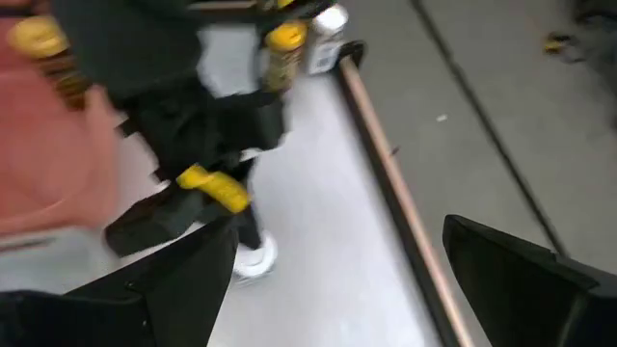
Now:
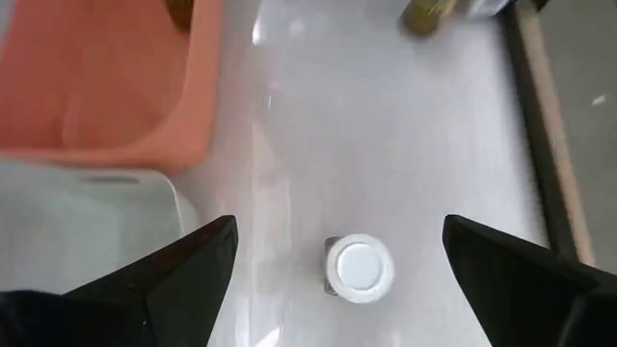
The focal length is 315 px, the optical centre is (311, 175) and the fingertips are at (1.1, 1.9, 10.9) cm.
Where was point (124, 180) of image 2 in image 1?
[38, 242]
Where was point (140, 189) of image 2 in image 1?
[54, 250]
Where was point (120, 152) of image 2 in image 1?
[33, 218]
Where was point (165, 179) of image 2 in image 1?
[81, 237]
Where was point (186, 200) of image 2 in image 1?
[101, 253]
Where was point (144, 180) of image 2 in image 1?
[58, 240]
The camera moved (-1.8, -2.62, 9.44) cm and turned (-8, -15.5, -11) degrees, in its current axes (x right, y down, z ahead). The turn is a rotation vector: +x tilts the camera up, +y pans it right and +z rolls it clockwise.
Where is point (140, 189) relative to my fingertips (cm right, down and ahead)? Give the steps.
Same point in image 1: (54, 250)
Lens distortion: small, but the shift is too small to rely on once the turn is undone
Estimated depth ≈ 26.8 cm
Right of the camera ≈ -14.7 cm
Down from the camera ≈ 1.2 cm
From the fingertips = (right, down, depth) − fingertips = (-14.7, 1.2, 26.8) − (1.1, 1.9, 10.9) = (-15.8, -0.7, 15.9) cm
Between the fingers? no
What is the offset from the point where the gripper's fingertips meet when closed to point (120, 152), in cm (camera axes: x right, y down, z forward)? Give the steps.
Same point in image 1: (33, 218)
Lens distortion: small
Corrected for the turn = (33, 218) rotated by (8, 15.5, 11) degrees = (159, 133)
Shift in x = 159 − 120 = 39 px
Pixels from centre = 159 − 311 = -152 px
Depth = (focal length × move right − pixels from centre × move ahead) / shift = (315 × (-1.8) − (-152) × 9.44) / 39 = (-567 − (-1434.88)) / 39 = 867.88 / 39 = 22.3 cm
Right of the camera ≈ -13.7 cm
Down from the camera ≈ -1.6 cm
From the fingertips = (right, down, depth) − fingertips = (-13.7, -1.6, 22.3) − (1.1, 1.9, 10.9) = (-14.8, -3.5, 11.4) cm
Between the fingers? no
